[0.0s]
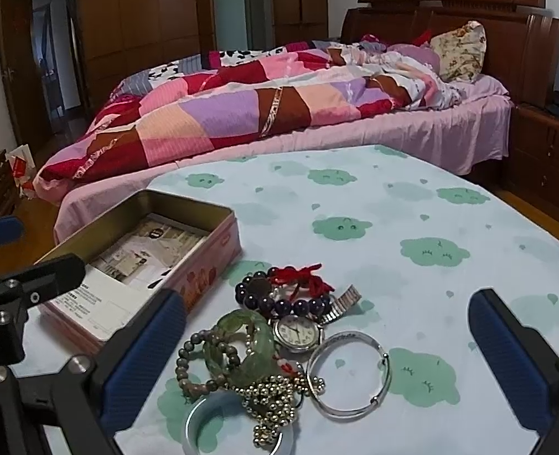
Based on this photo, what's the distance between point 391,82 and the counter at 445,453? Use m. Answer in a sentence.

Going straight from point 391,82 to the counter at 445,453 covers 1.372 metres.

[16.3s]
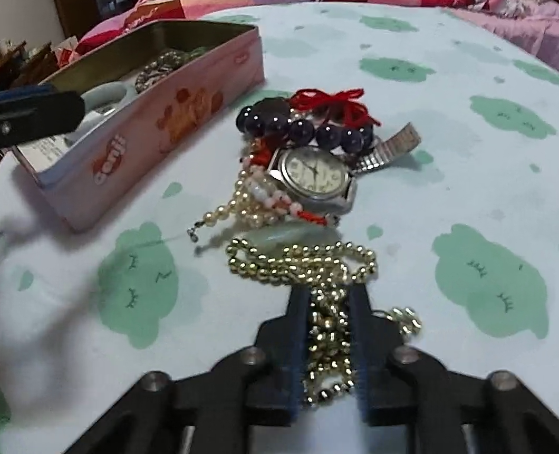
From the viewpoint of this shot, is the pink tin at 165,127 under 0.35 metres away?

Yes.

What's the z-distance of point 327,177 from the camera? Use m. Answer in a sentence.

The z-distance from the camera to point 327,177 is 0.153 metres.

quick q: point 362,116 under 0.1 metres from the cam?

No.

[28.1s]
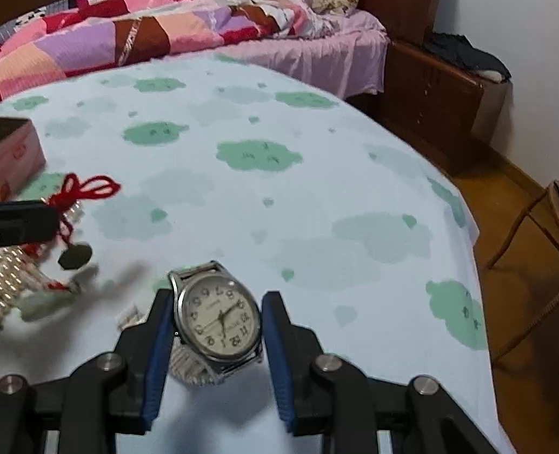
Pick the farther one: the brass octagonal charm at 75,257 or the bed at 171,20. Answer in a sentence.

Between the brass octagonal charm at 75,257 and the bed at 171,20, the one lying at greater depth is the bed.

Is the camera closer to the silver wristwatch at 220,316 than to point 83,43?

Yes.

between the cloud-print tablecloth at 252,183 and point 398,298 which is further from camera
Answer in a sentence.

Checking the cloud-print tablecloth at 252,183 against point 398,298, the farther from the camera turns out to be the cloud-print tablecloth at 252,183.

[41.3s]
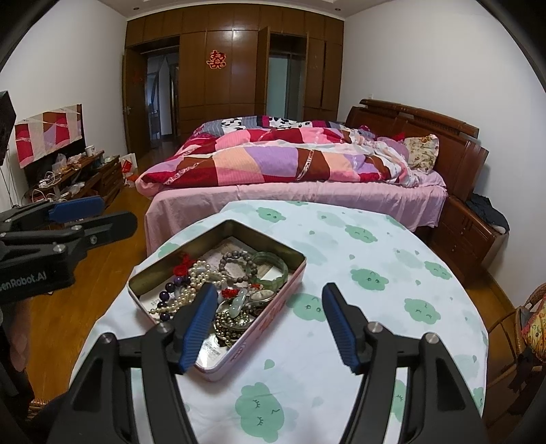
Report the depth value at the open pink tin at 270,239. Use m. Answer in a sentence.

Measured from the camera, the open pink tin at 270,239 is 0.307 metres away.

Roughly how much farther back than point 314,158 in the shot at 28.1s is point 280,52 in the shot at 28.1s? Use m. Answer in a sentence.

Point 280,52 in the shot at 28.1s sits deeper in the scene than point 314,158 in the shot at 28.1s, by 0.806 metres.

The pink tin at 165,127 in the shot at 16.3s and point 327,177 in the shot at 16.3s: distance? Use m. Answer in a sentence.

A string stretched from the pink tin at 165,127 in the shot at 16.3s to point 327,177 in the shot at 16.3s would measure 0.107 metres.

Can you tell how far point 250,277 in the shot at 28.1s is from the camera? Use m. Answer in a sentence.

The range from the camera to point 250,277 in the shot at 28.1s is 0.183 metres.

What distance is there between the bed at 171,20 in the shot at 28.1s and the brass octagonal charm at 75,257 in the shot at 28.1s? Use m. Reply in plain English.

Straight-line distance, the bed at 171,20 in the shot at 28.1s to the brass octagonal charm at 75,257 in the shot at 28.1s: 1.062 metres.

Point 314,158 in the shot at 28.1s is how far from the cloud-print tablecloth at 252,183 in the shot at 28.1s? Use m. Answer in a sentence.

Measured in 3D, the distance from the cloud-print tablecloth at 252,183 in the shot at 28.1s to point 314,158 in the shot at 28.1s is 0.059 metres.

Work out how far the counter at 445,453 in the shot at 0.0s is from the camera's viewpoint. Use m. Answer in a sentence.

The distance between the lens and the counter at 445,453 in the shot at 0.0s is 0.154 metres.

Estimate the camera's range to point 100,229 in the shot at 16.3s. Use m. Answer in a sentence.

The distance from the camera to point 100,229 in the shot at 16.3s is 0.163 metres.

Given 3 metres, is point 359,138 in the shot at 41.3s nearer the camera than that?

Yes.

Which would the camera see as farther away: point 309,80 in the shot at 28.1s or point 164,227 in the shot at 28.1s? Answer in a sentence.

Between point 309,80 in the shot at 28.1s and point 164,227 in the shot at 28.1s, the object deeper in the scene is point 309,80 in the shot at 28.1s.

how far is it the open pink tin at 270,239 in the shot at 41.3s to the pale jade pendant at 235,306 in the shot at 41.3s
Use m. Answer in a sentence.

Measured point to point, the open pink tin at 270,239 in the shot at 41.3s and the pale jade pendant at 235,306 in the shot at 41.3s are 0.112 metres apart.

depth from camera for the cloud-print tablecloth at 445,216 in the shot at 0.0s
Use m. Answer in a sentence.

The depth of the cloud-print tablecloth at 445,216 in the shot at 0.0s is 0.356 metres.

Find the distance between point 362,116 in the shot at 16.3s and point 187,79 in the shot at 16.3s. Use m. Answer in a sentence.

The Euclidean distance from point 362,116 in the shot at 16.3s to point 187,79 in the shot at 16.3s measures 0.111 metres.

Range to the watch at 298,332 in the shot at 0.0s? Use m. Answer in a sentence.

The watch at 298,332 in the shot at 0.0s is at a depth of 0.249 metres.

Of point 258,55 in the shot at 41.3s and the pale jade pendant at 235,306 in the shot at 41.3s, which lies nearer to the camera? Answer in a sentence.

Measured from the camera, the closer of point 258,55 in the shot at 41.3s and the pale jade pendant at 235,306 in the shot at 41.3s is the pale jade pendant at 235,306 in the shot at 41.3s.

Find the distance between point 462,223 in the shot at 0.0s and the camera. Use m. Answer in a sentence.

Looking through the camera, point 462,223 in the shot at 0.0s is about 0.340 metres away.

